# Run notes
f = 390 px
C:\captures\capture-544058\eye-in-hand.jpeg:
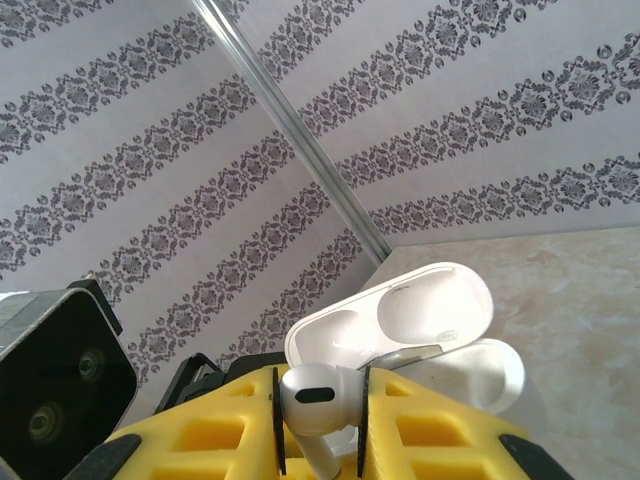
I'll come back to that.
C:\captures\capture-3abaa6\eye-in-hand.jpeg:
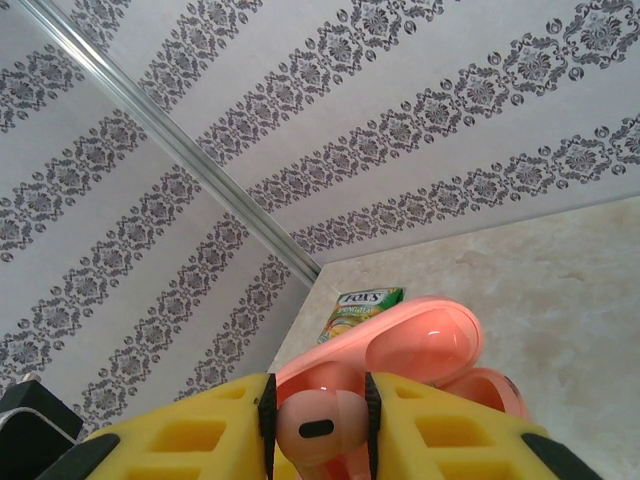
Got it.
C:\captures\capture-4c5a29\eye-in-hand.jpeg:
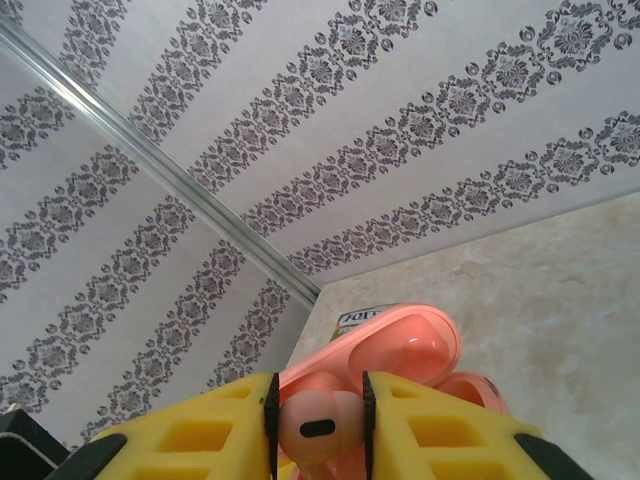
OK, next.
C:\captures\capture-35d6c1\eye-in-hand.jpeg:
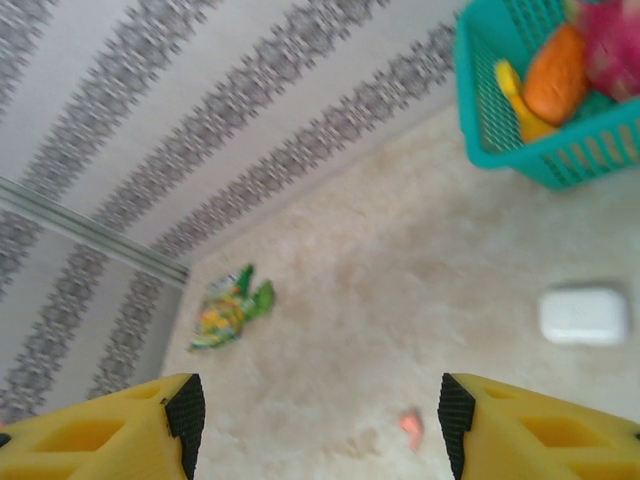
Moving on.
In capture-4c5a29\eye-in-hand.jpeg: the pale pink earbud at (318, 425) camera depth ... 0.084 m
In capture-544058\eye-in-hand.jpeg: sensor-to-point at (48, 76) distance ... 0.620 m
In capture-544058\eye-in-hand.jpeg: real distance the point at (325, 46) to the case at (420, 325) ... 0.661 m
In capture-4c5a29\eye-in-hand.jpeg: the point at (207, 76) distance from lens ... 0.576 m
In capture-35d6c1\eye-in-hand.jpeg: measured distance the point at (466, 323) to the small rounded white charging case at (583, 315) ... 0.107 m
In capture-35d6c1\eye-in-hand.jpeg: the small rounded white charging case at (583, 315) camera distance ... 0.299 m
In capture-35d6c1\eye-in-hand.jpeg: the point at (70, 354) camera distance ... 0.736 m
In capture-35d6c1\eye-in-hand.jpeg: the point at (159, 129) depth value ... 0.630 m
